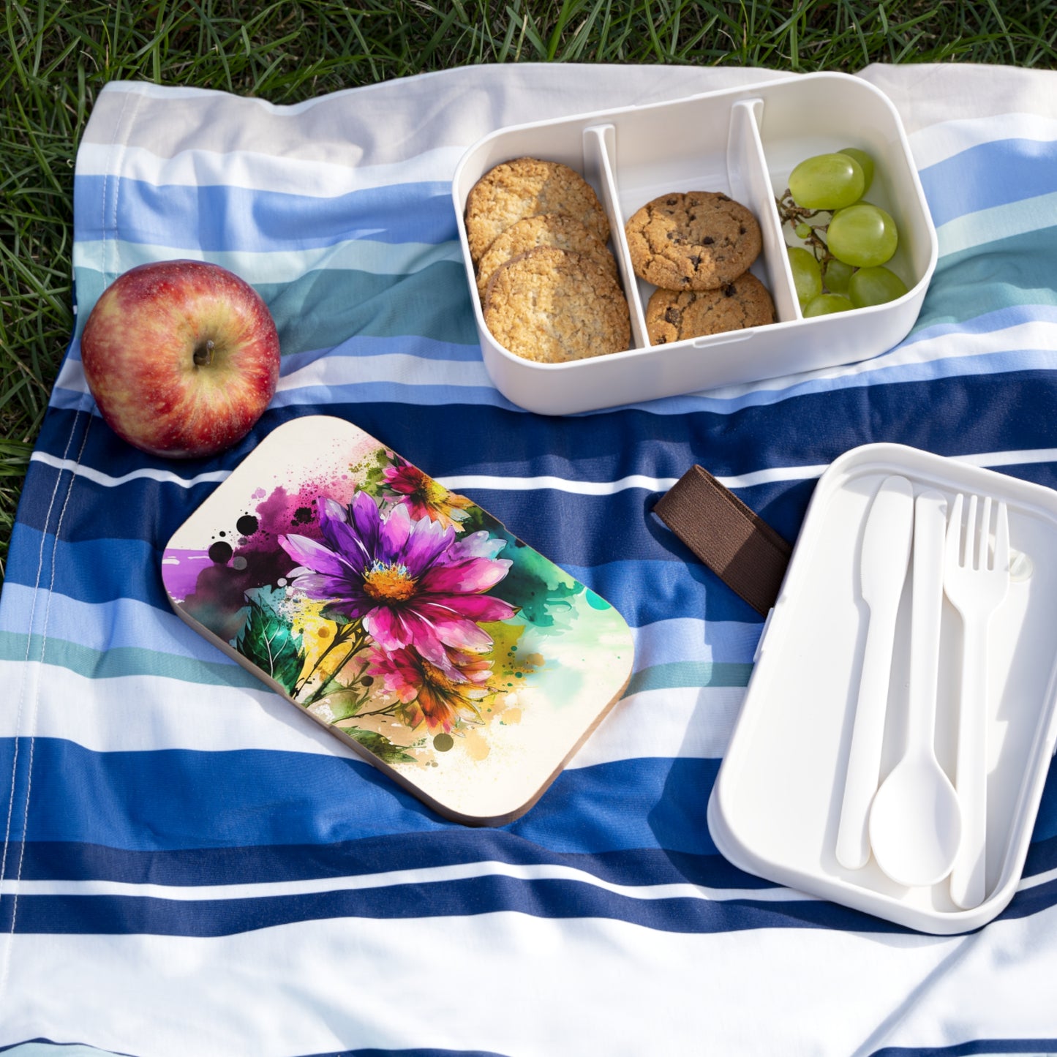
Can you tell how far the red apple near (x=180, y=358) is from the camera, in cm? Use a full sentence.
The distance from the camera to the red apple near (x=180, y=358) is 60.0 centimeters.
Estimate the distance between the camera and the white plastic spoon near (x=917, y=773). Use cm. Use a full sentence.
The range from the camera to the white plastic spoon near (x=917, y=773) is 56.1 centimeters.
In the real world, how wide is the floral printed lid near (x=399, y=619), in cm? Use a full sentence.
Measured across, the floral printed lid near (x=399, y=619) comes to 10.0 centimeters.
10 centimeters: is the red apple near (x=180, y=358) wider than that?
no
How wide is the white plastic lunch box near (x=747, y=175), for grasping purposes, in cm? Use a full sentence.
In reality, the white plastic lunch box near (x=747, y=175) is 11.2 centimeters wide.
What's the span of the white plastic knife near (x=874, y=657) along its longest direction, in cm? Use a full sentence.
In the real world, the longest dimension of the white plastic knife near (x=874, y=657) is about 14.1 centimeters.
